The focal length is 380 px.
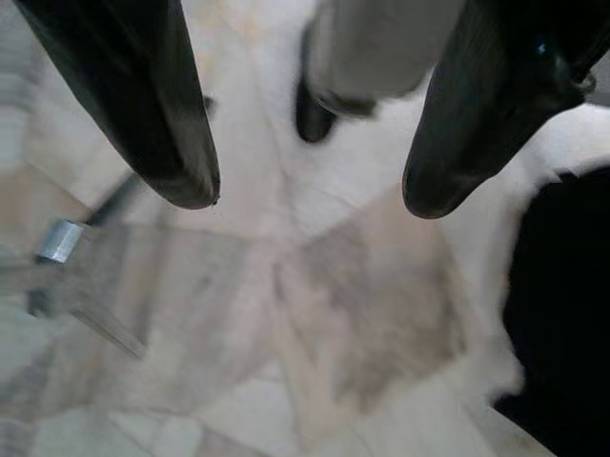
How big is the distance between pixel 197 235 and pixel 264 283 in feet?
0.44

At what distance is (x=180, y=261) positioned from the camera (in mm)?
627

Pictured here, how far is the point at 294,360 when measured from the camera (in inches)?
25.44

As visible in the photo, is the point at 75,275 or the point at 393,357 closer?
the point at 75,275

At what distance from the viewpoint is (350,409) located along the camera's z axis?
65.6 centimetres

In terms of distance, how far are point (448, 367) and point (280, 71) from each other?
0.57 m

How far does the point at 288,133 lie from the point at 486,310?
0.45m

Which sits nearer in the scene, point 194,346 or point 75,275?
point 75,275

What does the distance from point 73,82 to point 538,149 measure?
734 mm

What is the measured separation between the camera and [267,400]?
64.7cm

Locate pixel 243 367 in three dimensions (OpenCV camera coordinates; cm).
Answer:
(-10.4, 22.4, 64.2)

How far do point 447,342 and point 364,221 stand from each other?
0.25 metres

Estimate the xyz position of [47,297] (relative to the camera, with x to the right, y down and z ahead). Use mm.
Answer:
(-208, 51, 306)

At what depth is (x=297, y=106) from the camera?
60.1 cm

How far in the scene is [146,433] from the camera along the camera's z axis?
2.091ft

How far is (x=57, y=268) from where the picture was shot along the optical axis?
0.978 ft

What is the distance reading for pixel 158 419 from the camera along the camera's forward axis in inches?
25.09

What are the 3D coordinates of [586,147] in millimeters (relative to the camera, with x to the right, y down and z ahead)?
(483, -149, 652)

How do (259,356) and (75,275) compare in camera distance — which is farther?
(259,356)

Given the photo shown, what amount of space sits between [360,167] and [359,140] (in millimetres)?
44

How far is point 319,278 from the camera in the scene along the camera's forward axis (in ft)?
2.10
